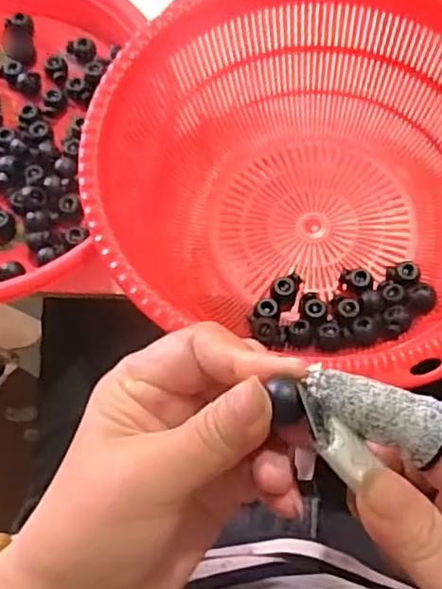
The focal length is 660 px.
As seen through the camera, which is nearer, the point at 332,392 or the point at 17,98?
the point at 332,392

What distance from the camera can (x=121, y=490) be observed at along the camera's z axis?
0.676 feet

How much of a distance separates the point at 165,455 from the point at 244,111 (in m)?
0.278

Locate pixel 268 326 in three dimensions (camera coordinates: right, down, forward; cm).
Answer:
(2.7, 1.9, 36.6)

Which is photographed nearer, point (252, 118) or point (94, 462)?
point (94, 462)

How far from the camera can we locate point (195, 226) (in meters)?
0.402

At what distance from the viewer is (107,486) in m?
0.210

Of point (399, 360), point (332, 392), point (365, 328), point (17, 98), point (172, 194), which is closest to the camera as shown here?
point (332, 392)

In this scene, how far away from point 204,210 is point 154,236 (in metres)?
0.040

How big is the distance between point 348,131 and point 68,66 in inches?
7.58

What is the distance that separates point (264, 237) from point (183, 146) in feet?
0.245

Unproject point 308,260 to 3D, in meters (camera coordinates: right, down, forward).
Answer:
(0.053, -0.019, 0.398)

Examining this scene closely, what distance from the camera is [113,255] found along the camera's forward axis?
0.321 m

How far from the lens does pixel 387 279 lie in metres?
0.384

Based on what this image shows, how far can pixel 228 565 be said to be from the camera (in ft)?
0.957

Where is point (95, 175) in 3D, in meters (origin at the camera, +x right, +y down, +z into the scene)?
(-0.062, -0.058, 0.340)

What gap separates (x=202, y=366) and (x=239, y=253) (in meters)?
0.185

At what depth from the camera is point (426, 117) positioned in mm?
409

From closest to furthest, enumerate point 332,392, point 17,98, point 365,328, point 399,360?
point 332,392
point 399,360
point 365,328
point 17,98

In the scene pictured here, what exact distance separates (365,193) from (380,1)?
105 mm

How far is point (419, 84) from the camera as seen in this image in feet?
1.337

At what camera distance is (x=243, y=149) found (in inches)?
16.76

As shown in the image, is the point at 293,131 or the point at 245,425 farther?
the point at 293,131
